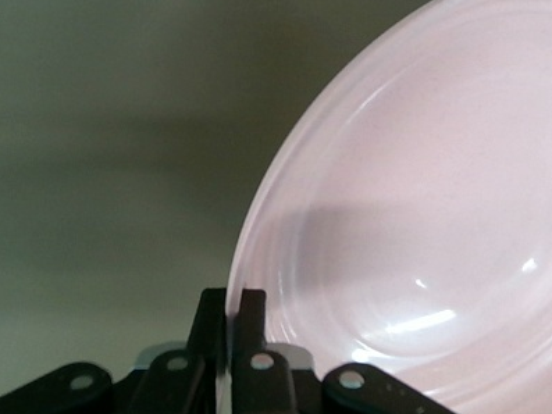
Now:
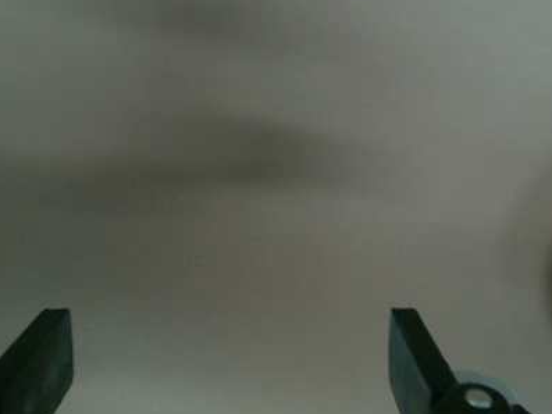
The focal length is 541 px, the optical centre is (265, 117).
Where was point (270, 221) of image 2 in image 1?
hidden
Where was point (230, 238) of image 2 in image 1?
hidden
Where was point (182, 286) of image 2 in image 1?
hidden
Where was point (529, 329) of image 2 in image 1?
out of view
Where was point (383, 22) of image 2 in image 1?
out of view
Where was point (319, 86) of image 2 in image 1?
out of view
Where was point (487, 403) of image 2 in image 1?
on the gripper
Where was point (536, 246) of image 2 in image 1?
out of view
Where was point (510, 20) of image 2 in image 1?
out of view
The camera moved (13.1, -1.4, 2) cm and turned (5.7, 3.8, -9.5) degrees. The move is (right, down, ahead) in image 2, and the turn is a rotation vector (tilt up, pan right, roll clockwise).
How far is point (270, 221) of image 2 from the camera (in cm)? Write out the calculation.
Match in image 1: hidden, so can't triangulate
Depth by eye ≈ 30.0 cm
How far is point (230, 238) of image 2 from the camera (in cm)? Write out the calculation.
Match in image 1: hidden, so can't triangulate
Depth by eye ≈ 30.1 cm
